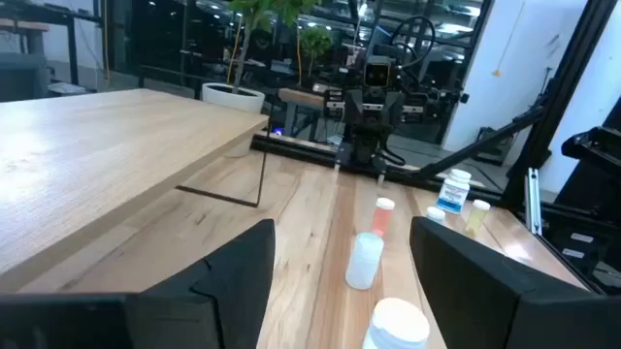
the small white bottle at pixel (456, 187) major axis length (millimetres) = 89
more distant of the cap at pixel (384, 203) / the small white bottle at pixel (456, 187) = small white bottle
